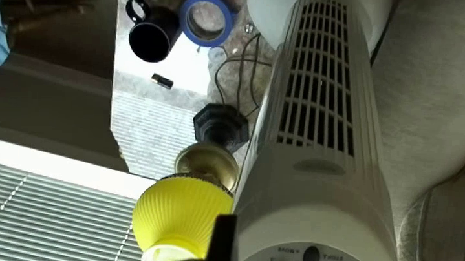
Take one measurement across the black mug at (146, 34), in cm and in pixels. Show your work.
Physical size ≈ 10.4 cm
Edges: (138, 56), (158, 6)
Size in the image = √((158 - 138)² + (56 - 6)²) = 54 px
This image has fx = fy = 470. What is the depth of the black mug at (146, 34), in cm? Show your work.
Depth = focal length × physical size / size in the image = 470 × 10.4 / 54 = 90.5 cm
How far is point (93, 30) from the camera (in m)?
1.579
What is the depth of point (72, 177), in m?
1.319
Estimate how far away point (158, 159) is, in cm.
121.6
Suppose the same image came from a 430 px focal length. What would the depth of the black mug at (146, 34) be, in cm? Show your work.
Depth = focal length × physical size / size in the image = 430 × 10.4 / 54 = 82.8 cm
